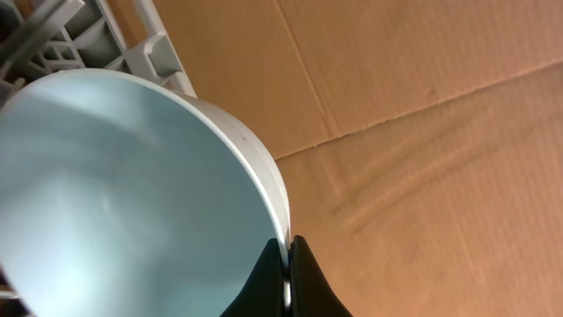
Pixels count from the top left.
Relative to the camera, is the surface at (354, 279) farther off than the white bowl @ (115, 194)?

yes

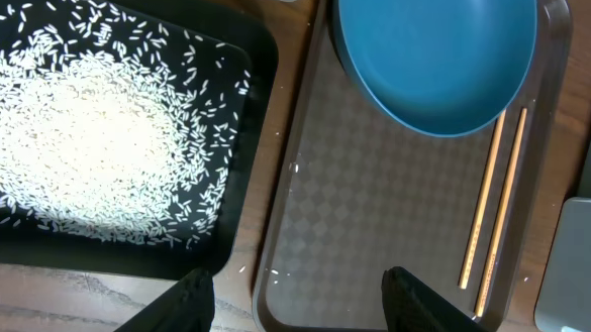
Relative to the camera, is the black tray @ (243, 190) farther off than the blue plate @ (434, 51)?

no

